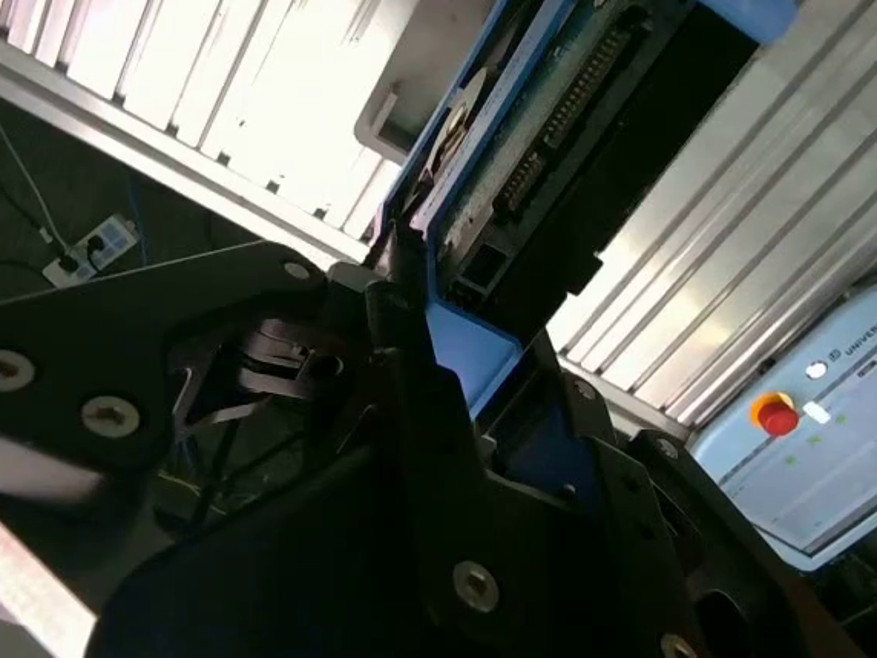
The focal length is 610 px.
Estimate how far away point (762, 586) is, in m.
0.094
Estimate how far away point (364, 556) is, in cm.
7.0
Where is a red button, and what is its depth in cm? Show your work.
Pixel: (776, 416)
Opposite edges: (764, 405), (790, 431)
Apparent size = √((790 - 764)² + (431 - 405)²) = 37 px
Actual size ≈ 2.9 cm
Depth = focal length × actual size / apparent size = 610 × 2.9 / 37 = 47.8 cm
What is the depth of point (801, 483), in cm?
57.3
